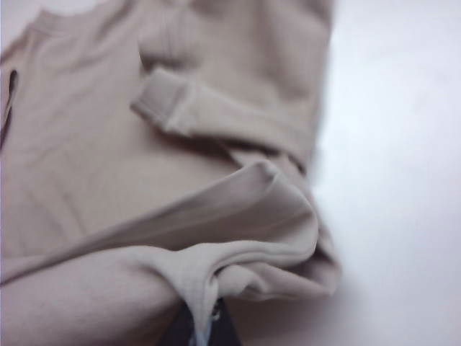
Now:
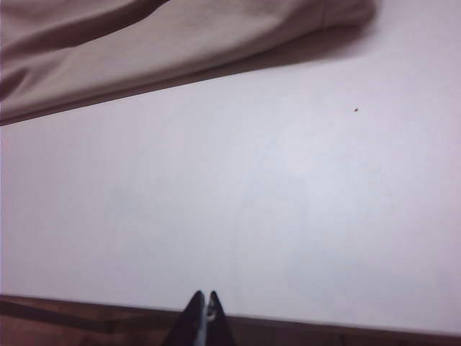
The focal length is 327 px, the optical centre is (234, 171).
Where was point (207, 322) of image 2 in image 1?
on the gripper
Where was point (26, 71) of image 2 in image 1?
out of view
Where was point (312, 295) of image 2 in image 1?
out of view
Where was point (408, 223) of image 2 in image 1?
out of view
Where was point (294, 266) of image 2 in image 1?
out of view
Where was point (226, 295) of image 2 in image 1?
out of view
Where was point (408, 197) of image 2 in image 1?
out of view
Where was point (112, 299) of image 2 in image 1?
out of view
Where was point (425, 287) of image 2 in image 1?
out of view
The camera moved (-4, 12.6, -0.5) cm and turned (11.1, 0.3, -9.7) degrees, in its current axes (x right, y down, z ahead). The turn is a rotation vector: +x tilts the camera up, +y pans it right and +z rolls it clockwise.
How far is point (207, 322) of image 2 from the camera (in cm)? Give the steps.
In image 1: it moves with the camera, so can't triangulate
Depth by eye ≈ 8.4 cm
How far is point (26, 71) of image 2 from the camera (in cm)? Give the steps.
In image 1: out of view, so can't triangulate
Depth by eye ≈ 37.4 cm
